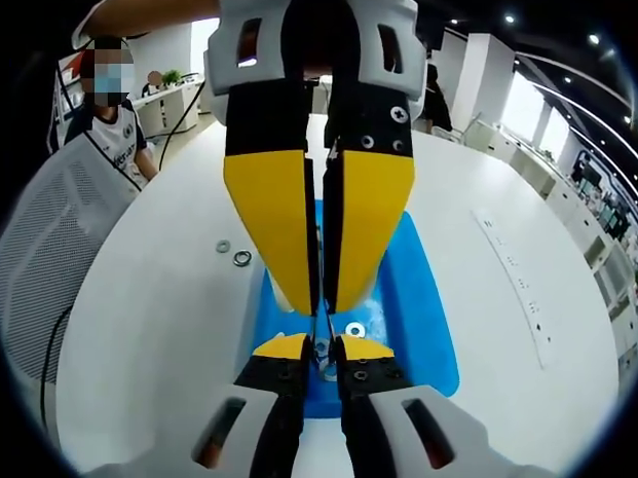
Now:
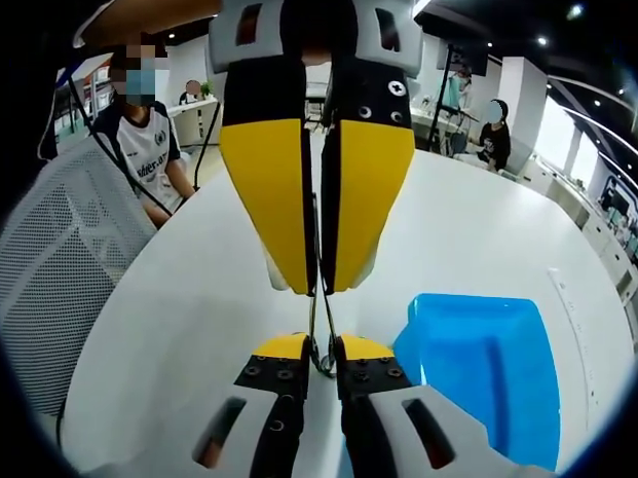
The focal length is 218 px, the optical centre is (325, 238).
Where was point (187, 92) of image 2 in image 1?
[149, 83]
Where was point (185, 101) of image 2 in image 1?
[147, 93]
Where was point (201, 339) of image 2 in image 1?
[163, 255]
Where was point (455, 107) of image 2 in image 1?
hidden
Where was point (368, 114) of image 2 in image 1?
moved
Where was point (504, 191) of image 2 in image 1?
[440, 150]
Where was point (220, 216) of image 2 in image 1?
[179, 182]
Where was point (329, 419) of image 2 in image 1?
[236, 294]
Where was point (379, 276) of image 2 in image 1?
hidden
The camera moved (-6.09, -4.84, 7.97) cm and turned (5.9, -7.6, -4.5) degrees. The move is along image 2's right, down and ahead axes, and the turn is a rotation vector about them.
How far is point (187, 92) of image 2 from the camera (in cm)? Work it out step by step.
Same point in image 1: (149, 83)
Lens distortion: too large to triangulate
Estimated depth: about 250.2 cm
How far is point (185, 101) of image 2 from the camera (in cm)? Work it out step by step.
Same point in image 1: (147, 93)
Lens distortion: too large to triangulate
Estimated depth: about 252.3 cm
